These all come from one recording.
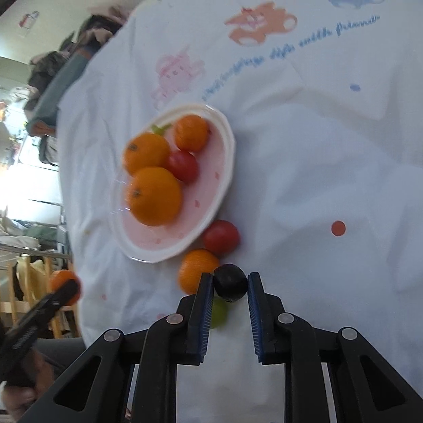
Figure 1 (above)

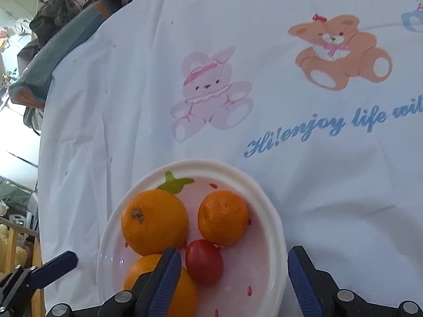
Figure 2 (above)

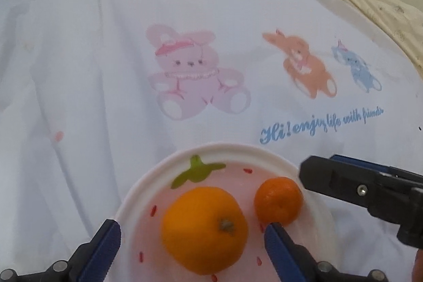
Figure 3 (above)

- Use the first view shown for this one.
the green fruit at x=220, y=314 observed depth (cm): 16.9
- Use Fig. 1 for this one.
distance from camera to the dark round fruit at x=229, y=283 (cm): 11.9
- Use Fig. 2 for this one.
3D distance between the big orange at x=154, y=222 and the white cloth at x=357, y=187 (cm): 16.1
